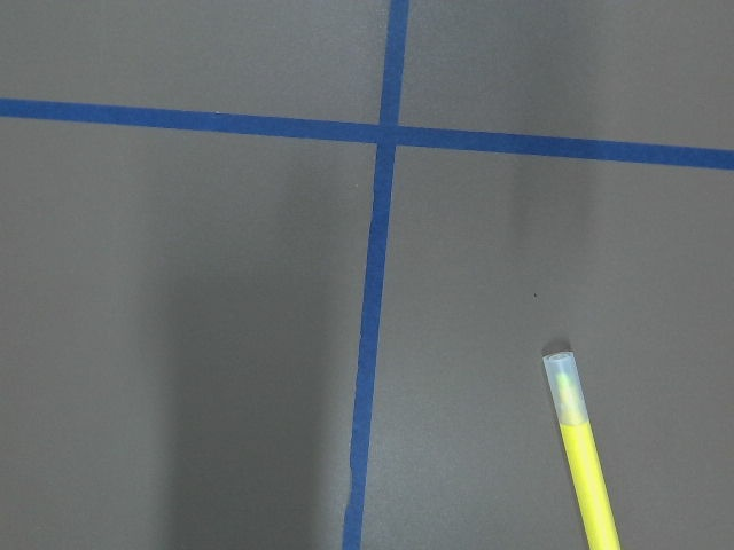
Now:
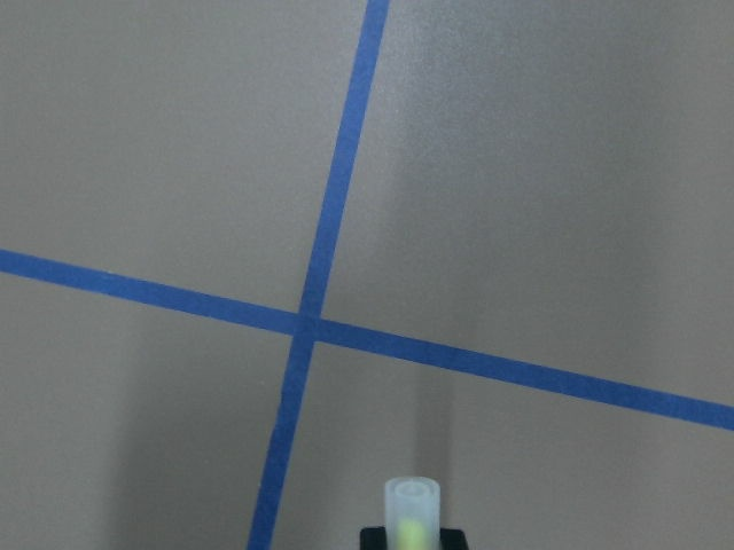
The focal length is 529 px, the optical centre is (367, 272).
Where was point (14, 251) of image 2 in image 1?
[134, 106]
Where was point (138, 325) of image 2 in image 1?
[247, 153]
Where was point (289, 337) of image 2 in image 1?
[374, 145]
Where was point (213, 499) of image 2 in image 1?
[331, 284]
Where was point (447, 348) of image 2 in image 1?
[508, 136]
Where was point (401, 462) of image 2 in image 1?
[480, 234]
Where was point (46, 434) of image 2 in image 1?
[187, 252]
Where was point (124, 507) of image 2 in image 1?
[260, 300]
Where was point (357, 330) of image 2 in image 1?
[430, 131]
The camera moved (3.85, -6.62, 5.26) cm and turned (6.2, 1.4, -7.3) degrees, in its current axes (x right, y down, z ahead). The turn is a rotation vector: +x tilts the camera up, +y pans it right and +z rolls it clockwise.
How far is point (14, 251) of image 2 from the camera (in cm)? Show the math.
Same point in image 1: (134, 106)
Lens distortion: small
Corrected for the turn = (134, 106) rotated by (-6.2, -1.4, 7.3) degrees = (145, 137)
Disparity in x = 145 - 14 = 131 px
Pixels from centre = 145 - 367 = -222 px
Depth = (focal length * move right - pixels from centre * move ahead) / disparity = (529 * 3.85 - (-222) * 5.26) / 131 = (2036.65 - (-1167.72)) / 131 = 3204.37 / 131 = 24.5 cm
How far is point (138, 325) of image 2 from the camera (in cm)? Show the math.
Same point in image 1: (247, 153)
Lens distortion: small
Corrected for the turn = (247, 153) rotated by (-6.2, -1.4, 7.3) degrees = (248, 197)
Disparity in y = 197 - 325 = -128 px
Pixels from centre = 197 - 272 = -75 px
Depth = (focal length * move down - pixels from centre * move ahead) / disparity = (529 * (-6.62) - (-75) * 5.26) / (-128) = (-3501.98 - (-394.5)) / (-128) = -3107.48 / (-128) = 24.3 cm
